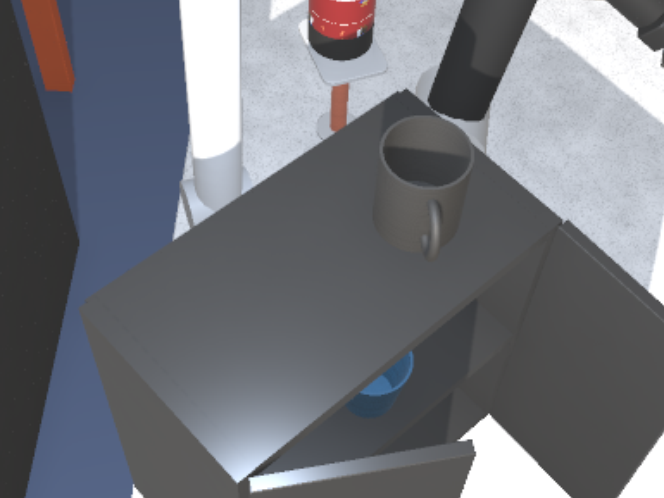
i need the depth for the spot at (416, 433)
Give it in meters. Roughly 1.34 m from the viewpoint.
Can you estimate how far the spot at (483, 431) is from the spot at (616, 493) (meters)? Straight line: 0.20 m.
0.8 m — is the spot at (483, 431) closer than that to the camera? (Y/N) N
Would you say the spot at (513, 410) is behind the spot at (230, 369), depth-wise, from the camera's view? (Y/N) Y
